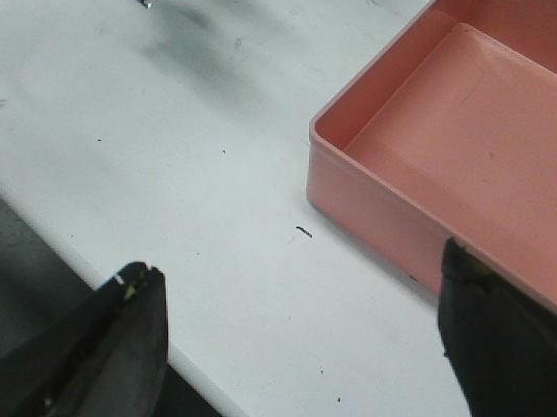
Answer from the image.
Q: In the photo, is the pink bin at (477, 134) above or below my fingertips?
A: Above
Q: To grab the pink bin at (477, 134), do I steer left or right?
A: Right
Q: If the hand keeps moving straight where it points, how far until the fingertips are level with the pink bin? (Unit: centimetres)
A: 37.5 cm
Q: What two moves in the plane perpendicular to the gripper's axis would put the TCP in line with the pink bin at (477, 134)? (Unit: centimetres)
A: 17.6 cm right / 8.3 cm down
